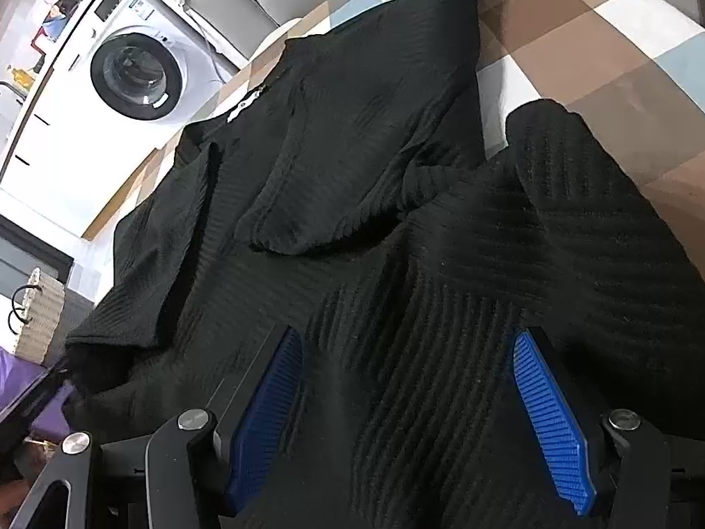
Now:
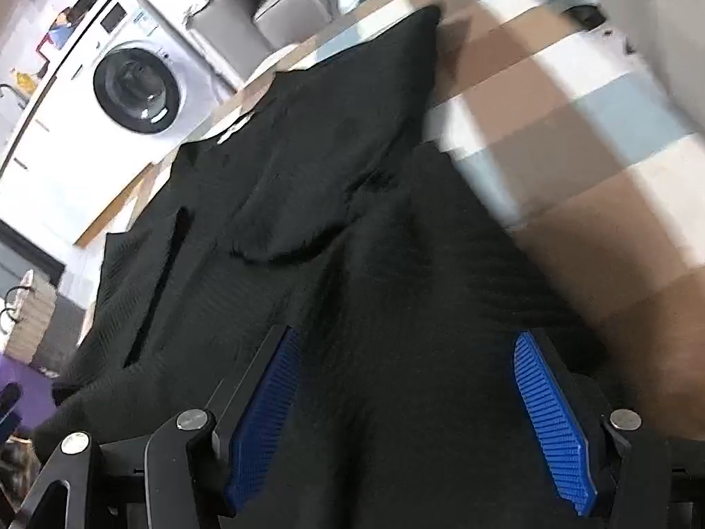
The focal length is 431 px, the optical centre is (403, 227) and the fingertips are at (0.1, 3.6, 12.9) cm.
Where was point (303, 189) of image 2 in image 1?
[335, 169]
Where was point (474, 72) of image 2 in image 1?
[523, 30]
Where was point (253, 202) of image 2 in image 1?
[273, 187]
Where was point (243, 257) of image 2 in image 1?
[268, 249]
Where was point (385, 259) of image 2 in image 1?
[458, 245]
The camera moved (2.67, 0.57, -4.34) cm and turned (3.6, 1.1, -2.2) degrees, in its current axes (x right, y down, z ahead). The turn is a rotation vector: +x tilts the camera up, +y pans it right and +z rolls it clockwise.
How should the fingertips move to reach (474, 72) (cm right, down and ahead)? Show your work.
Same point in image 1: (523, 30)
Lens distortion: too large to triangulate
Depth by eye ≈ 31.2 cm
Right of the camera ≈ 5.4 cm
Down from the camera ≈ -11.9 cm
Offset = (right, down, depth) − fingertips = (5.4, -11.9, 31.2) − (0.1, 3.6, 12.9) = (5.3, -15.5, 18.3) cm
Between the fingers? no
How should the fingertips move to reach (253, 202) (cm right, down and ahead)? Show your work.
Same point in image 1: (273, 187)
Lens distortion: too large to triangulate
Depth by eye ≈ 34.0 cm
Right of the camera ≈ -12.4 cm
Down from the camera ≈ -2.0 cm
Offset = (right, down, depth) − fingertips = (-12.4, -2.0, 34.0) − (0.1, 3.6, 12.9) = (-12.5, -5.6, 21.1) cm
Between the fingers? no
